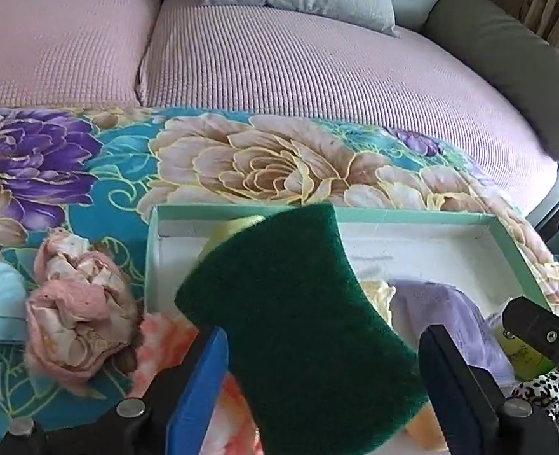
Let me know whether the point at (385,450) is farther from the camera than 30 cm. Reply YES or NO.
NO

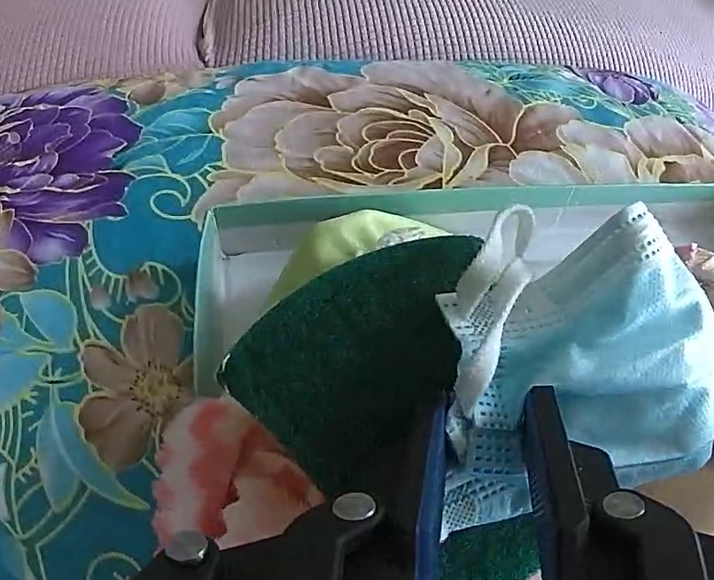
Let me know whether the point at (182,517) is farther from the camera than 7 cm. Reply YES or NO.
YES

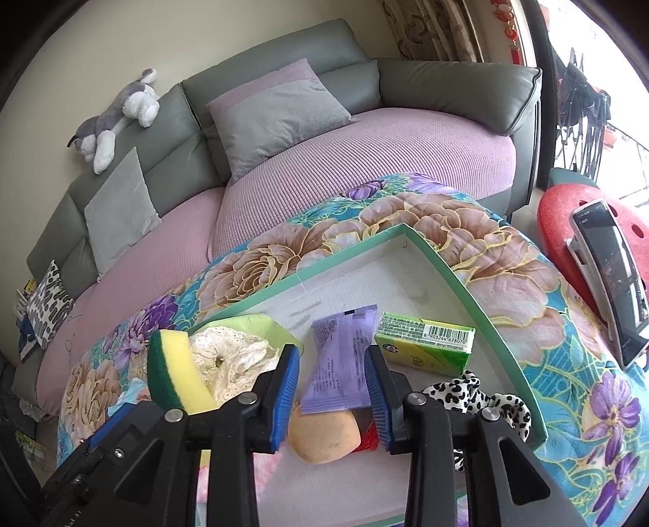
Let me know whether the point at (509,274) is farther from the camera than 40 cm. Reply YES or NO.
NO

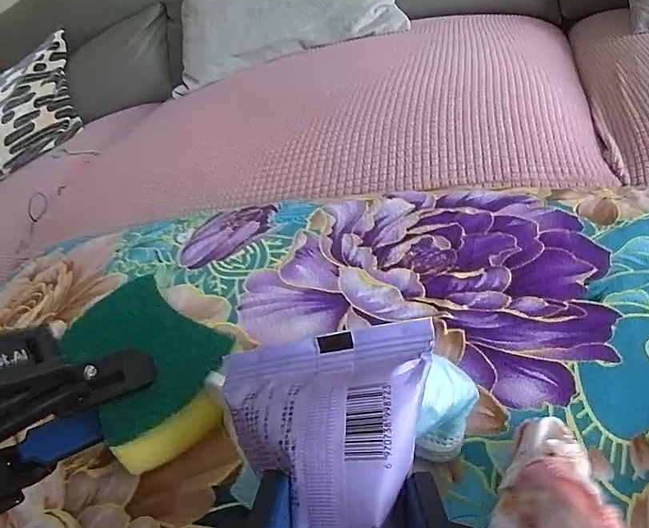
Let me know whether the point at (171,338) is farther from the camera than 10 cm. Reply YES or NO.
YES

